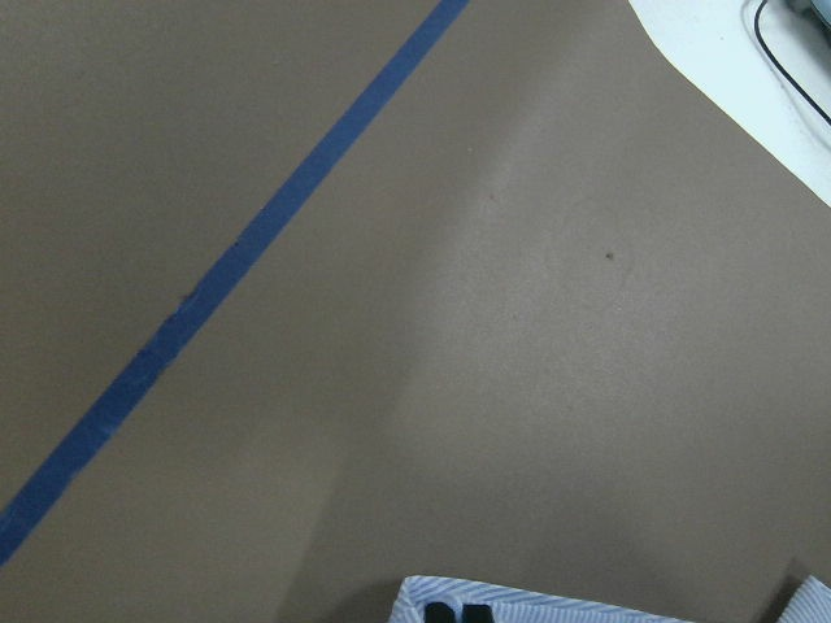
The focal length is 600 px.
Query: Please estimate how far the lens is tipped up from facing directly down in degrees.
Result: 24 degrees
